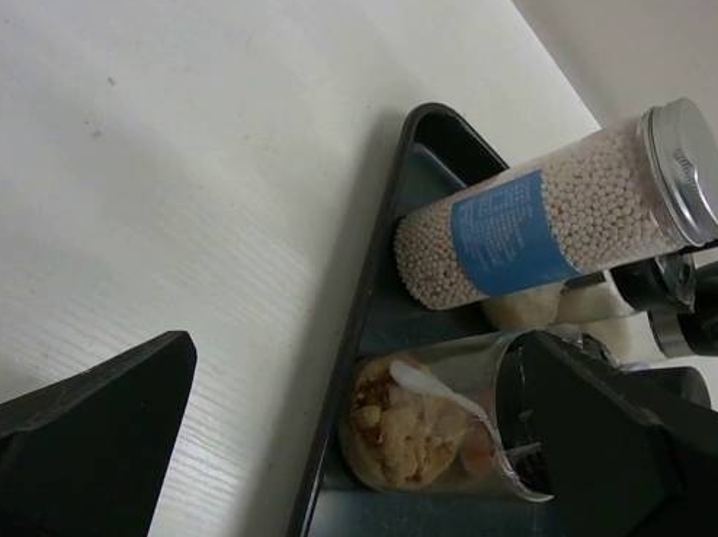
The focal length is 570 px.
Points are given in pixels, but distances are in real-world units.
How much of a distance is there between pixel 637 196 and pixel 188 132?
0.182 meters

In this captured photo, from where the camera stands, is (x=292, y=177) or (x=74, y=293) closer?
(x=74, y=293)

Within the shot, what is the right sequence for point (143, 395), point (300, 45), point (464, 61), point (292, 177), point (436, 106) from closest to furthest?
point (143, 395), point (292, 177), point (300, 45), point (436, 106), point (464, 61)

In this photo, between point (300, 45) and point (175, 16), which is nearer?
point (175, 16)

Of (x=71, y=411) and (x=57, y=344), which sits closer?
(x=71, y=411)

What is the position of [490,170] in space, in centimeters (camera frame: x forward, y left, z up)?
(36.1, -8.4, 6.3)

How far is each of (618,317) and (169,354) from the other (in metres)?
0.249

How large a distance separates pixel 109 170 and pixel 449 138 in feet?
0.660

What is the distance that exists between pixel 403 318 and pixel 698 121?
0.160 metres

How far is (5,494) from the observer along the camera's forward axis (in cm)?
8.1

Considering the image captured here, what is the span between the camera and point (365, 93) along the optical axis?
32.3 cm

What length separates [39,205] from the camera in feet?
0.630

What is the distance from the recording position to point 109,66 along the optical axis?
222 millimetres

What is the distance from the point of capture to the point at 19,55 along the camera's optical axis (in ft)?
0.655

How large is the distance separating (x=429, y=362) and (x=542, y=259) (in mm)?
69

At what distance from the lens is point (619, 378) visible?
0.102 m

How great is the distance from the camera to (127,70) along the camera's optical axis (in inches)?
8.91

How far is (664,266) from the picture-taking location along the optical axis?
0.904ft

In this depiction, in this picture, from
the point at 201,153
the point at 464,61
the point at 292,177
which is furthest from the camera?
the point at 464,61

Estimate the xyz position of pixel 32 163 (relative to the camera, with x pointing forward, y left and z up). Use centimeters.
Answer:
(19.4, 11.0, 3.6)

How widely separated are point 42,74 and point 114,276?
0.076 metres

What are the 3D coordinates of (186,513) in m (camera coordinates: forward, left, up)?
(0.199, 0.061, -0.086)

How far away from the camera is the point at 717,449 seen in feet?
0.212
